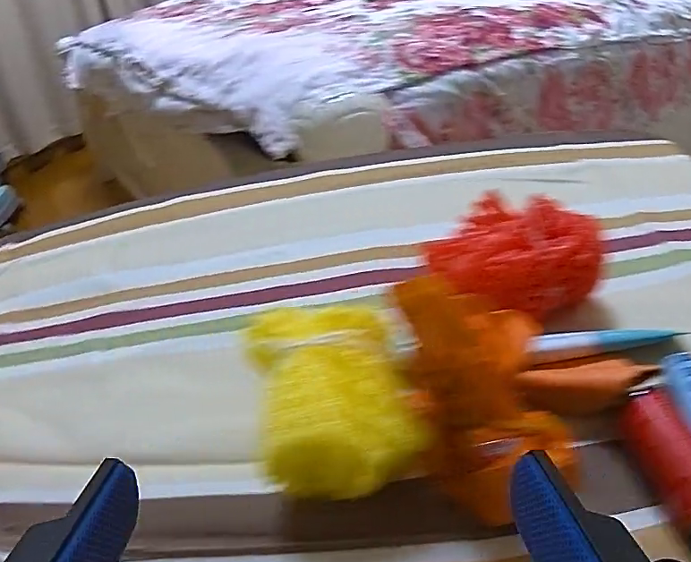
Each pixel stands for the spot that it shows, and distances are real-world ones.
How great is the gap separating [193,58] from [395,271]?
0.629 m

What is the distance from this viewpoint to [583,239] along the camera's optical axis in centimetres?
21.3

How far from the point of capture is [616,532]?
7.9 cm

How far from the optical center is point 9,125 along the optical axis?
7.500 feet

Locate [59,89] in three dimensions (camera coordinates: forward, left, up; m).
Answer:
(2.362, 1.408, 0.986)

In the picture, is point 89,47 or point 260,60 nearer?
point 260,60

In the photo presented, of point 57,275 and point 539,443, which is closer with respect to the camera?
point 539,443

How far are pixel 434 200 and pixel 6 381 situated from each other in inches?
10.68

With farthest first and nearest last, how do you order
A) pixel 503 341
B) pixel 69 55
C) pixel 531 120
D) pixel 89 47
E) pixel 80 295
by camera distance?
1. pixel 69 55
2. pixel 89 47
3. pixel 531 120
4. pixel 80 295
5. pixel 503 341

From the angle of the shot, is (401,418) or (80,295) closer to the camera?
(401,418)

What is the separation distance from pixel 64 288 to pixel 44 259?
5.7cm

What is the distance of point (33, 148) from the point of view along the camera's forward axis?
2430 millimetres

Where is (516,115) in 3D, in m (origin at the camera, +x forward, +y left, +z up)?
(0.691, -0.229, 0.223)

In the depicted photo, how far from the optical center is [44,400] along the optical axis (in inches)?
9.37

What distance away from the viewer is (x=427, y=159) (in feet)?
1.258

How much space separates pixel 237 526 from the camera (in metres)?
0.176

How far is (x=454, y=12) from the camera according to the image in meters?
0.773

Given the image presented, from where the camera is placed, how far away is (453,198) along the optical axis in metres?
0.334

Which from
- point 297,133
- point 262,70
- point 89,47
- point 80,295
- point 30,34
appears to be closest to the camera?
point 80,295

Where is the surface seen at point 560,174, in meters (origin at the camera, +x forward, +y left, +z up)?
(0.345, -0.144, 0.072)

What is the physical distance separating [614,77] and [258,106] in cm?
60.7

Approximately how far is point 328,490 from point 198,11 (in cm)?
134.1

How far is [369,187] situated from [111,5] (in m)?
2.591
